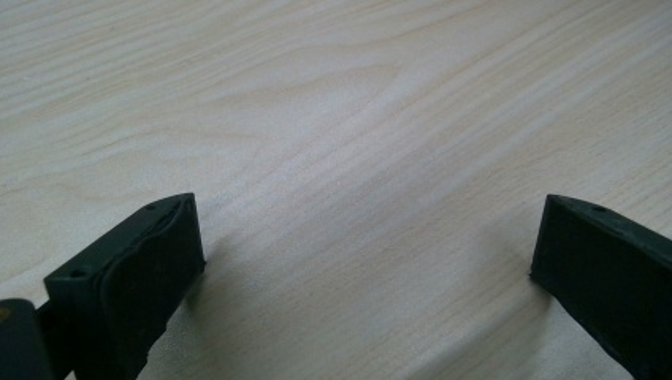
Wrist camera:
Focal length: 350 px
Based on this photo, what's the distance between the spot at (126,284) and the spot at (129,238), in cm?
0.9 cm
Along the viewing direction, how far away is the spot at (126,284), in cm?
6.1 cm
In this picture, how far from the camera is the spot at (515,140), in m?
0.115 m
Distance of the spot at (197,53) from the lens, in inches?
5.3 in
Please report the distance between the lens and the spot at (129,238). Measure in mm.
66 mm
